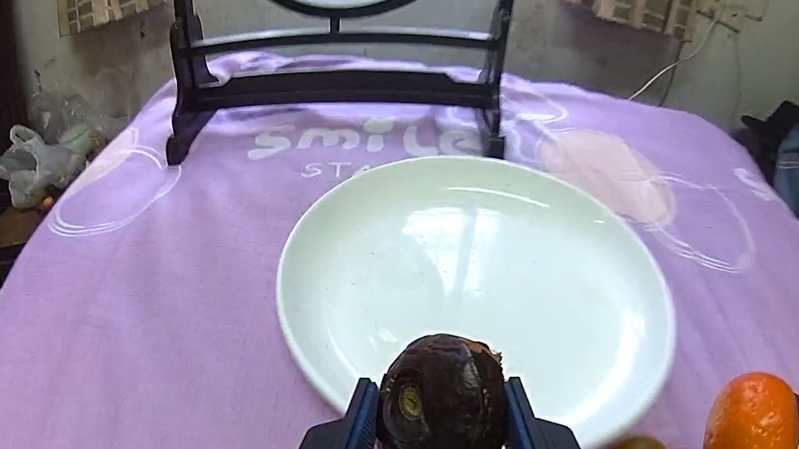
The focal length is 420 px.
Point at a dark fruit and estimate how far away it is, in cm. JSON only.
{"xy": [441, 427], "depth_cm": 10.4}
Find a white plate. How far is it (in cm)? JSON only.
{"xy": [494, 253], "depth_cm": 30.7}
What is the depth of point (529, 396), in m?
0.232
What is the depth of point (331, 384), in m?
0.198
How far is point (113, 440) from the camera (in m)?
0.178
